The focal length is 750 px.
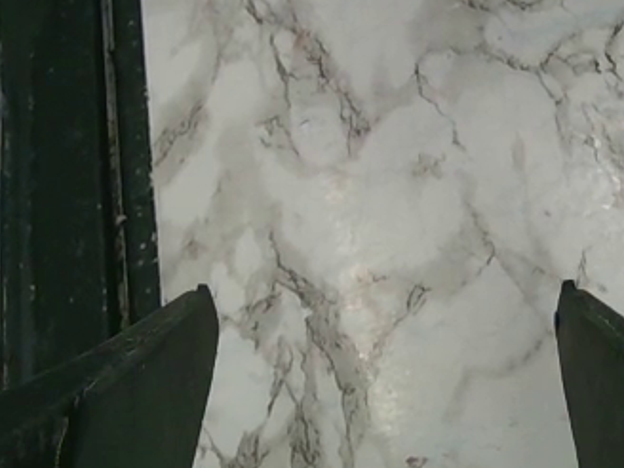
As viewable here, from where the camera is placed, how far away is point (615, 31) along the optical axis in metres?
0.325

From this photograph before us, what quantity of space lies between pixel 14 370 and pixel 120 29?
203 mm

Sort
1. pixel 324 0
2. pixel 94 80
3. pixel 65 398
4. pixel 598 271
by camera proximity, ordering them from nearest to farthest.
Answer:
1. pixel 65 398
2. pixel 598 271
3. pixel 324 0
4. pixel 94 80

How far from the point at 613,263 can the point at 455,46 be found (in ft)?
0.433

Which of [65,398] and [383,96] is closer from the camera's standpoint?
[65,398]

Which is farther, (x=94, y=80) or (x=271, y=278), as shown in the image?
(x=94, y=80)

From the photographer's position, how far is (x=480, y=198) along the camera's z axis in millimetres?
325

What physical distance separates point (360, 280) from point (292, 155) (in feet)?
0.251

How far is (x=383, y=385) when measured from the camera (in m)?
0.316

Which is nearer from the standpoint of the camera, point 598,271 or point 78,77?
point 598,271

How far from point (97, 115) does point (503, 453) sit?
0.286 m

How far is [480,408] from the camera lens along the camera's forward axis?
29.7cm

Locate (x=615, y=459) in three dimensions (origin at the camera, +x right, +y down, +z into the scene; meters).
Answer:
(0.044, 0.033, 0.105)

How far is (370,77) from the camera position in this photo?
369 mm

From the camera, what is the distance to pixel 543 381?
0.290 metres

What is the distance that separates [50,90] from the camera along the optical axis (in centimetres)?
45.0

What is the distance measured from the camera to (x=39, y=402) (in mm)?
97

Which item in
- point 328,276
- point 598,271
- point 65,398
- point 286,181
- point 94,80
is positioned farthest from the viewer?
point 94,80

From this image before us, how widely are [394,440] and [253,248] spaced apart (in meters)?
0.114

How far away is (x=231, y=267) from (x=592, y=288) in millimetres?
167

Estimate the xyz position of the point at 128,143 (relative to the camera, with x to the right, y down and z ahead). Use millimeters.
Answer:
(-99, -50, 424)

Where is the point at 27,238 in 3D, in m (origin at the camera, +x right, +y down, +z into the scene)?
(-0.148, 0.002, 0.417)

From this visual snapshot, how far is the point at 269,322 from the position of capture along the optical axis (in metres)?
0.347
